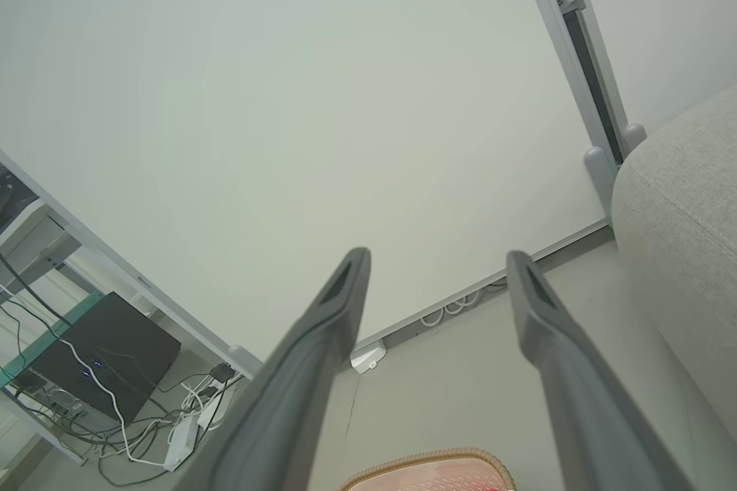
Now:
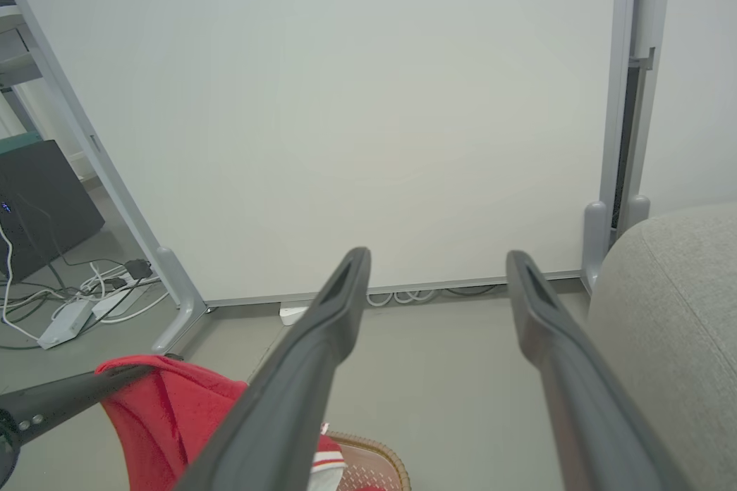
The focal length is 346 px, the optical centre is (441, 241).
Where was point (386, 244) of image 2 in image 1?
[415, 268]
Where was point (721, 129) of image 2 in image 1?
[680, 29]
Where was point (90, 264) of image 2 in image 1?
[182, 384]
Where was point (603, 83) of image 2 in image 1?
[545, 41]
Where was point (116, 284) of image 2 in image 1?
[208, 393]
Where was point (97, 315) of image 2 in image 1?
[203, 425]
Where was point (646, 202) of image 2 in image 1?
[639, 129]
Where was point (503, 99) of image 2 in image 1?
[461, 97]
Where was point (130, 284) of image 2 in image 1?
[220, 388]
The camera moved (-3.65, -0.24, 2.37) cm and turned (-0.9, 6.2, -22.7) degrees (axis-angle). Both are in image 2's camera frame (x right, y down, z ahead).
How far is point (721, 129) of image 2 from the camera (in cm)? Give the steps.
Same point in image 1: (680, 29)
Lens distortion: too large to triangulate
Depth ≈ 58.6 cm
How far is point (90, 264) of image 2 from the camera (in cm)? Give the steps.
Same point in image 1: (182, 384)
Lens distortion: too large to triangulate
Depth ≈ 131.4 cm
